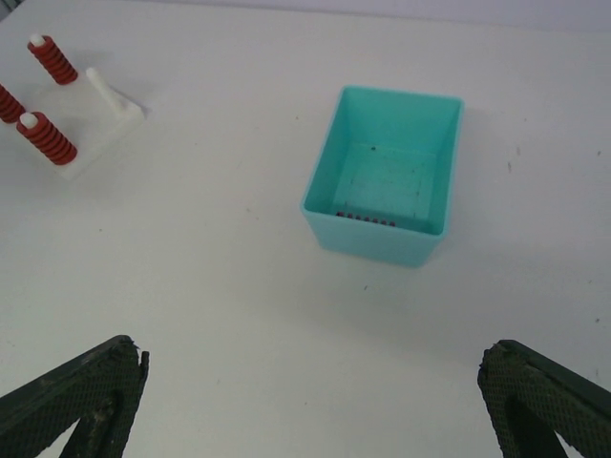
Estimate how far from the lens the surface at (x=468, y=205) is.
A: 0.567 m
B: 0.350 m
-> B
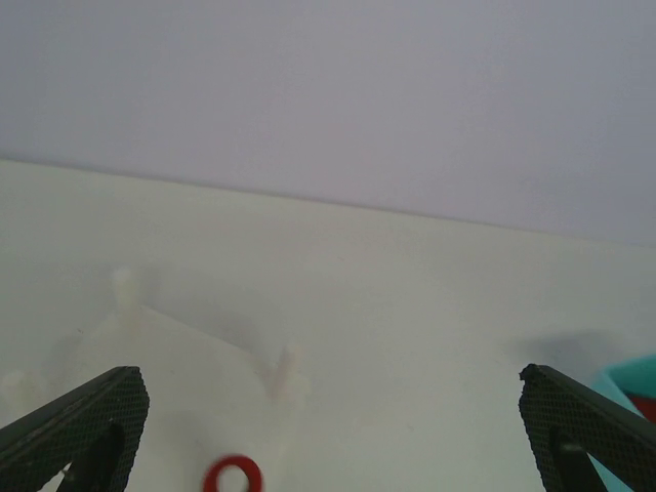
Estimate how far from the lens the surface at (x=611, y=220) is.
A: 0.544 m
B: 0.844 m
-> A
